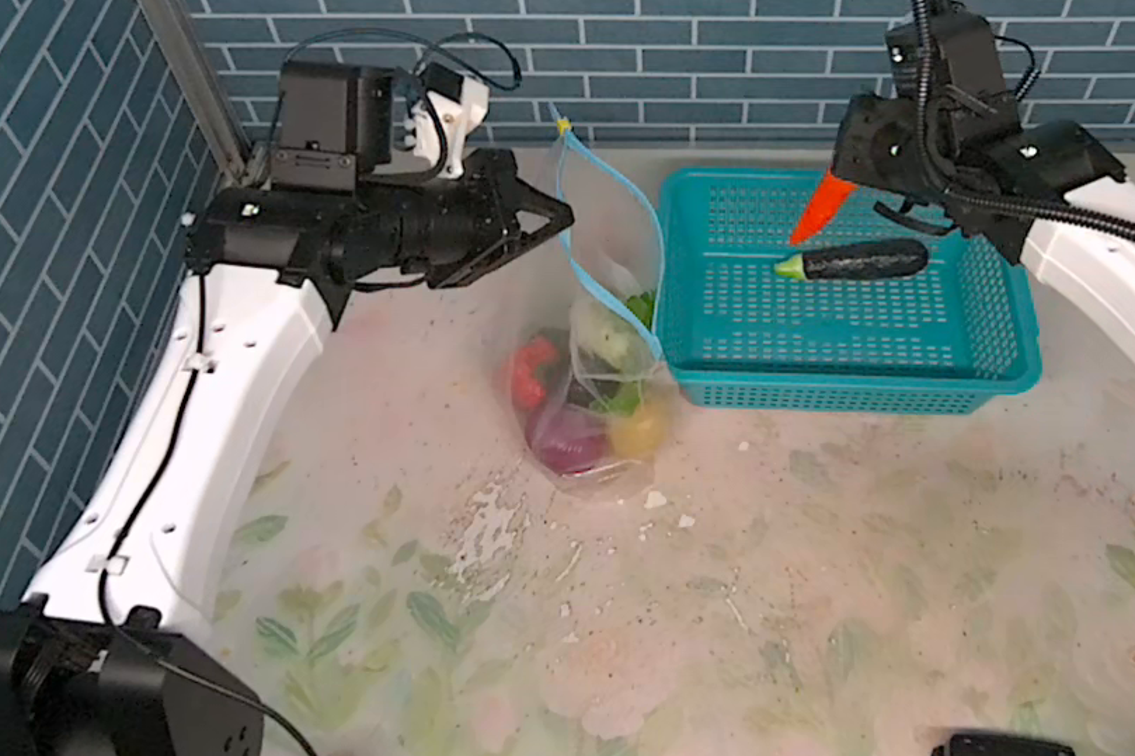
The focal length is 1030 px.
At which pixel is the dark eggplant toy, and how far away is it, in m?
(821, 267), 1.084 m
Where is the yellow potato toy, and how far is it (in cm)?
(644, 427), 91.2 cm
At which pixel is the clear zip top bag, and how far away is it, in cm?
(605, 406), 83.8 cm
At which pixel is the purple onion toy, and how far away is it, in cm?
(568, 439), 91.8 cm
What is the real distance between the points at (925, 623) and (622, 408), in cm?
32.2
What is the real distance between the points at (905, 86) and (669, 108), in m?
0.596
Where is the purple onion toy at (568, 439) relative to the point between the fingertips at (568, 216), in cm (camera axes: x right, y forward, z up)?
-1.8, 15.4, -19.5
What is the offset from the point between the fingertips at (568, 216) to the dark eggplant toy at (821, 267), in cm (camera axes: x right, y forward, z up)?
22.8, 32.0, -4.6
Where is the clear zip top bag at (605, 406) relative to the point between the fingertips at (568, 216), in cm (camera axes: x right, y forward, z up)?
2.1, 7.4, -15.2
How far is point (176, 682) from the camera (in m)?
0.405
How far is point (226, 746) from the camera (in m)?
0.454
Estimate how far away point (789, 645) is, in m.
0.869
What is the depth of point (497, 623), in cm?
88.0
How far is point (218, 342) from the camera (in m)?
0.496
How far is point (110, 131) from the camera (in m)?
1.018
